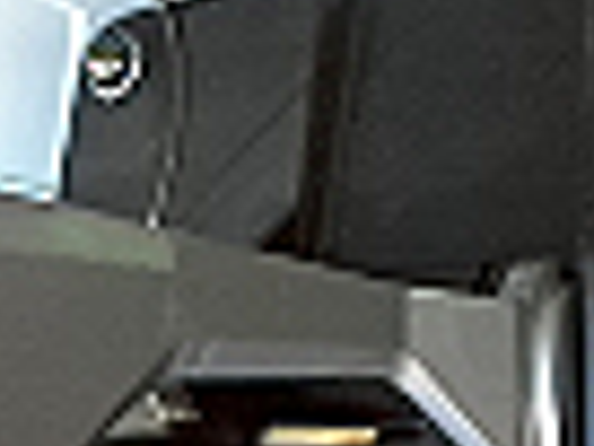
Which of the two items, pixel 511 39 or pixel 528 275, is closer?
pixel 528 275

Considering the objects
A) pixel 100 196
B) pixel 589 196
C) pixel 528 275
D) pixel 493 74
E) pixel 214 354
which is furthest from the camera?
pixel 100 196

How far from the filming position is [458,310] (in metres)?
0.278

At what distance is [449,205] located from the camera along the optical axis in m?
0.477

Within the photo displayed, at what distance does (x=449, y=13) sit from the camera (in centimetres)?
53.7

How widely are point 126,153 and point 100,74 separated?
0.227ft

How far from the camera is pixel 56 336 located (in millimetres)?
135

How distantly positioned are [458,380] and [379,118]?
0.289m

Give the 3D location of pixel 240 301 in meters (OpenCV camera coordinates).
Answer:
(-0.013, 0.019, 0.181)

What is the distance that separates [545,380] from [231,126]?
31.7cm

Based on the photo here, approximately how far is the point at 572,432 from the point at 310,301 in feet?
0.622

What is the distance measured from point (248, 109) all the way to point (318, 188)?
0.081 metres

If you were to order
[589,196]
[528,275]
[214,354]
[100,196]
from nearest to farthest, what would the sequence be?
[214,354] → [528,275] → [589,196] → [100,196]

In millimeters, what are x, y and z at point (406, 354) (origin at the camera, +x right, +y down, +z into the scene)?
(37, 44, 254)

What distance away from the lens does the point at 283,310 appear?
0.643 ft

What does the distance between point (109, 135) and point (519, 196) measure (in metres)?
0.326

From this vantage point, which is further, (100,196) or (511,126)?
(100,196)

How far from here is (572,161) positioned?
1.457ft

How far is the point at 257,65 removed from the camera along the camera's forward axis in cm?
56.1

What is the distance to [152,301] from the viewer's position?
0.156 m

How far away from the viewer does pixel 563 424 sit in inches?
12.73

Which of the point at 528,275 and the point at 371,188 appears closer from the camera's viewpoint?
the point at 528,275

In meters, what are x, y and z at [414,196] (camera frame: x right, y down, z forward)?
(0.078, -0.017, 0.492)
